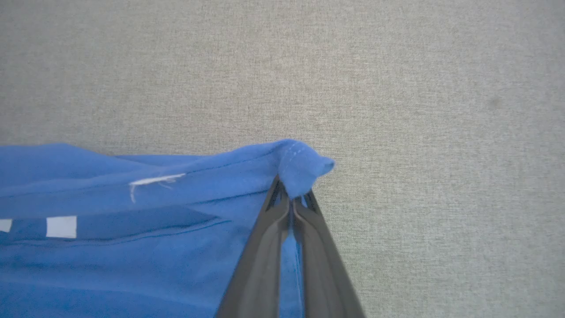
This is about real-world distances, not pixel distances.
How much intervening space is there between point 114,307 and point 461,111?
27.9 centimetres

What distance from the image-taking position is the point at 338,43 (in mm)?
179

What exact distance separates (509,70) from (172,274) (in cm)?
30.2

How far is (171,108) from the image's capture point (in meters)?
0.170

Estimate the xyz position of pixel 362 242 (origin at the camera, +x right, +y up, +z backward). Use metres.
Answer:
(0.054, -0.058, -0.148)

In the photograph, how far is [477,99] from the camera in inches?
6.60

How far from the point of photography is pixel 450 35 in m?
0.181

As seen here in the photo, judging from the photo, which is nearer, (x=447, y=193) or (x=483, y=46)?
(x=447, y=193)

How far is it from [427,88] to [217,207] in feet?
0.584

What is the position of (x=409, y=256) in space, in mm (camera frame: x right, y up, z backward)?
(86, -67, -147)

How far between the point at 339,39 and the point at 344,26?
0.015 meters

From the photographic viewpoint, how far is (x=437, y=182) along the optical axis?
0.506 feet

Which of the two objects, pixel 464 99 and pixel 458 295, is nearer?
pixel 458 295

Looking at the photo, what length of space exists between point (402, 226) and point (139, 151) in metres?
0.198

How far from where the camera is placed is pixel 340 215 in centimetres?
15.0

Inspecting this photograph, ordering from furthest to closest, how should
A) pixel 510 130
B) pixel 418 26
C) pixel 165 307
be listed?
pixel 418 26 → pixel 510 130 → pixel 165 307

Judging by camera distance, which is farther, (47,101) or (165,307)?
(47,101)

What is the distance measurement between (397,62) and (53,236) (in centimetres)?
29.0

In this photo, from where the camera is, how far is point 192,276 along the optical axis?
0.135m

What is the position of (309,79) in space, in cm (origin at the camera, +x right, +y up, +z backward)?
(2.1, 6.1, -17.1)

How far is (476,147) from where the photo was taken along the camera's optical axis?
0.523 ft

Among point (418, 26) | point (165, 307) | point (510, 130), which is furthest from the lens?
point (418, 26)

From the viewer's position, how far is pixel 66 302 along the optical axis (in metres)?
0.133
